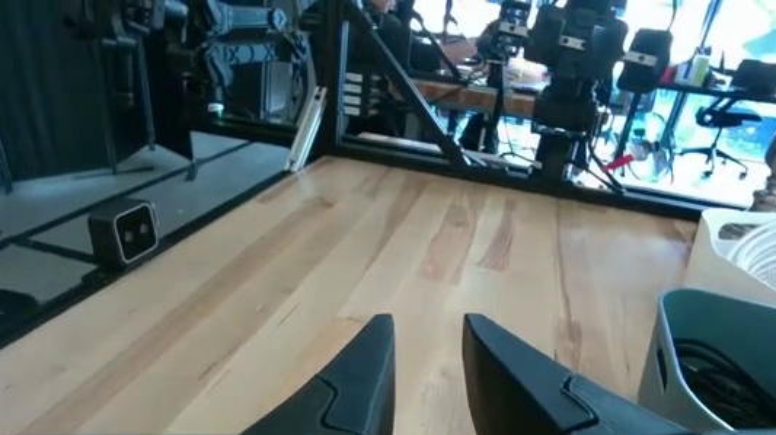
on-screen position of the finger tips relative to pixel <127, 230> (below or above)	below
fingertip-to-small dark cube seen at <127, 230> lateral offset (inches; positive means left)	+9
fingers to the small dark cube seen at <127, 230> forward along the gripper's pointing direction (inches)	11
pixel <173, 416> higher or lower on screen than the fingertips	lower
